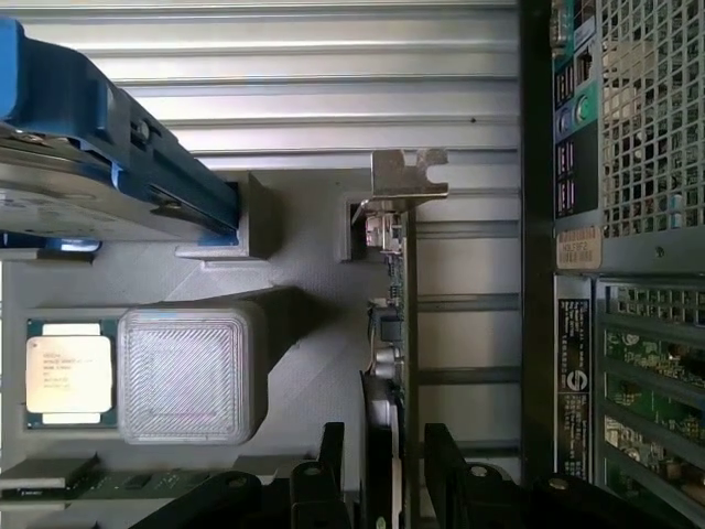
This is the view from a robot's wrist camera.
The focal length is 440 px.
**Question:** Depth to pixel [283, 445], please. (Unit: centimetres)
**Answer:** 22.5

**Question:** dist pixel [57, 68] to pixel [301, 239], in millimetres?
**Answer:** 157

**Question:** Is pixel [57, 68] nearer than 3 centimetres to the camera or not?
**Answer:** no

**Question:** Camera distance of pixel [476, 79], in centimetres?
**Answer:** 23.5

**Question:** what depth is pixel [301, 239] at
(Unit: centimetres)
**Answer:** 22.8

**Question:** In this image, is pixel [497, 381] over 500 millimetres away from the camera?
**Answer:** no

